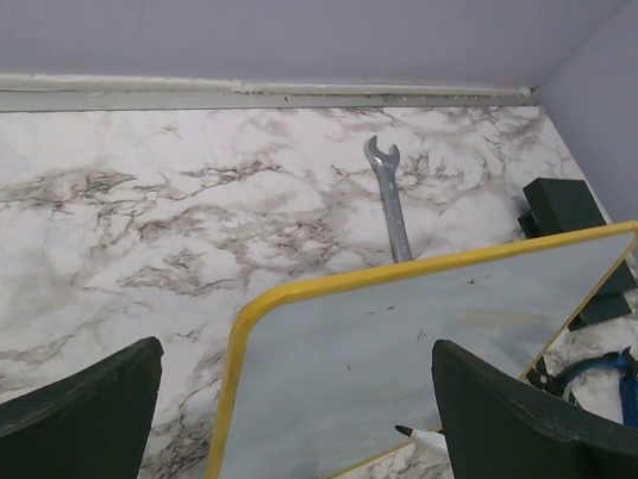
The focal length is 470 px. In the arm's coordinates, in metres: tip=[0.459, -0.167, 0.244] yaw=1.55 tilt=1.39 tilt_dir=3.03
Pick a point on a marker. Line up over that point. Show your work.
Marker: at (430, 440)
Where the gripper would land: (236, 402)
Gap right in the picture ≈ 0.070 m
Gap up in the picture ≈ -0.018 m
Picture right, in the arm's axes = (cos(yaw), sin(yaw)) = (cos(1.55), sin(1.55)) = (0.021, 1.000)
Picture up, in the arm's axes = (-sin(yaw), cos(yaw)) = (-1.000, 0.021)
Move = gap right · picture right + gap up · picture up = 0.070 · (0.021, 1.000) + (-0.018) · (-1.000, 0.021) = (0.019, 0.070) m
Goal = tip + move = (0.459, -0.167) + (0.019, 0.070) = (0.478, -0.097) m
Distance to move = √(0.019² + 0.070²) = 0.073 m
Lined up to begin with (within 0.02 m)? 0.073 ≥ 0.02, so no
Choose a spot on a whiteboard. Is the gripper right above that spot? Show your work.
Whiteboard: at (330, 354)
Where the gripper would land: (236, 402)
Gap right in the picture ≈ 0.040 m
Gap up in the picture ≈ 0.024 m
Picture right, in the arm's axes = (cos(yaw), sin(yaw)) = (cos(1.55), sin(1.55)) = (0.021, 1.000)
Picture up, in the arm's axes = (-sin(yaw), cos(yaw)) = (-1.000, 0.021)
Move = gap right · picture right + gap up · picture up = 0.040 · (0.021, 1.000) + 0.024 · (-1.000, 0.021) = (-0.023, 0.041) m
Goal = tip + move = (0.459, -0.167) + (-0.023, 0.041) = (0.436, -0.126) m
Distance to move = √((-0.023)² + 0.041²) = 0.047 m
Lined up (within 0.02 m)? 0.047 ≥ 0.02, so no
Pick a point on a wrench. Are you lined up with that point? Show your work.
Wrench: at (382, 161)
Where the gripper would land: (236, 402)
Gap right in the picture ≈ 0.182 m
Gap up in the picture ≈ 0.327 m
Picture right, in the arm's axes = (cos(yaw), sin(yaw)) = (cos(1.55), sin(1.55)) = (0.021, 1.000)
Picture up, in the arm's axes = (-sin(yaw), cos(yaw)) = (-1.000, 0.021)
Move = gap right · picture right + gap up · picture up = 0.182 · (0.021, 1.000) + 0.327 · (-1.000, 0.021) = (-0.323, 0.189) m
Goal = tip + move = (0.459, -0.167) + (-0.323, 0.189) = (0.136, 0.022) m
Distance to move = √((-0.323)² + 0.189²) = 0.374 m
Lined up (within 0.02 m)? 0.374 ≥ 0.02, so no
